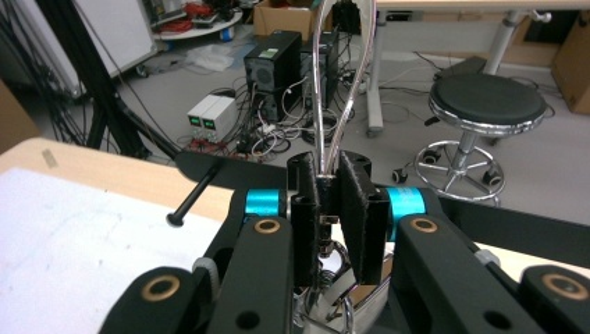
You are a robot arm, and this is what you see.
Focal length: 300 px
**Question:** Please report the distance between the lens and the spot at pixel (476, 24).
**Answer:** 57.2 inches

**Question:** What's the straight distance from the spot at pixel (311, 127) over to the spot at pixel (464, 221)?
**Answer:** 54.8 inches

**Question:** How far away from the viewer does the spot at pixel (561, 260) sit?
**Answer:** 5.4 inches

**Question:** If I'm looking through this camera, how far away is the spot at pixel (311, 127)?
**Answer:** 59.6 inches

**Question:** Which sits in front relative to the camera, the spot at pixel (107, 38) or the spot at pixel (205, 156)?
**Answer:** the spot at pixel (205, 156)

